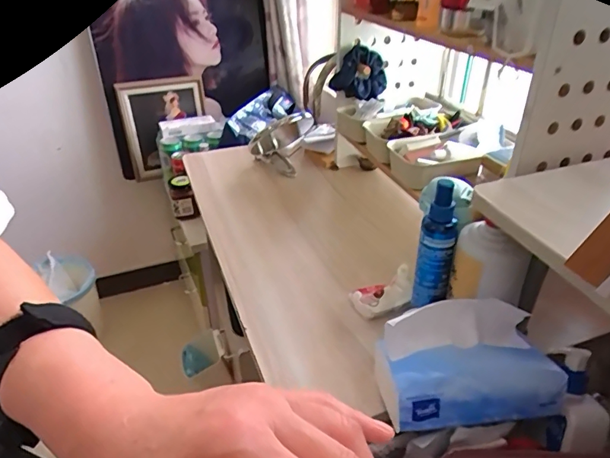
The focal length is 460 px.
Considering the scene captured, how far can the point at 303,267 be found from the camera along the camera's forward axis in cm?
73.2

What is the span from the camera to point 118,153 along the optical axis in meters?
1.597

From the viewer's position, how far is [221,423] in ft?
0.607

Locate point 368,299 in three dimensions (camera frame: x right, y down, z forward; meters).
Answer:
(0.087, 0.098, 0.636)

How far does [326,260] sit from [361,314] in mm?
150

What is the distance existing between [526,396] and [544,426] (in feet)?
0.240

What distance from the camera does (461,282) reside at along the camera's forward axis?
1.759 ft

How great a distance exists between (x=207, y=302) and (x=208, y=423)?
1201mm

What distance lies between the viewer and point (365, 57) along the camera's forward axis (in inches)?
36.74

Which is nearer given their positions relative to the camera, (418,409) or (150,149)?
(418,409)

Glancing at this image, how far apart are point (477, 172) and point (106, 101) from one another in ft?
4.090

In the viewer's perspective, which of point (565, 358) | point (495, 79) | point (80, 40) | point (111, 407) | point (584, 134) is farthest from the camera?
point (80, 40)

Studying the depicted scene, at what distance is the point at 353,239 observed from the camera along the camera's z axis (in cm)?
82.1

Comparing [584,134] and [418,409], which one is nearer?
[418,409]

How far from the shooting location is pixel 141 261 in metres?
1.650

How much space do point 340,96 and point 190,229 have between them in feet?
1.906

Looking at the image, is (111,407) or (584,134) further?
(584,134)

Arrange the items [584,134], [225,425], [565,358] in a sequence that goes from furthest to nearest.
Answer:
[584,134] > [565,358] > [225,425]

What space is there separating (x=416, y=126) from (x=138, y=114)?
1.029 m

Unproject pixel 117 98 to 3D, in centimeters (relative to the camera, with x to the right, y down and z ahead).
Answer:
(-59.9, -41.7, 147.4)

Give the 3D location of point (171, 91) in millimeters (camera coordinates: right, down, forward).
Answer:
(-444, -456, 1529)

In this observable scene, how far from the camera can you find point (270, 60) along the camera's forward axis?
156.3 centimetres

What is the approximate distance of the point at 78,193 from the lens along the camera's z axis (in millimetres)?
1545
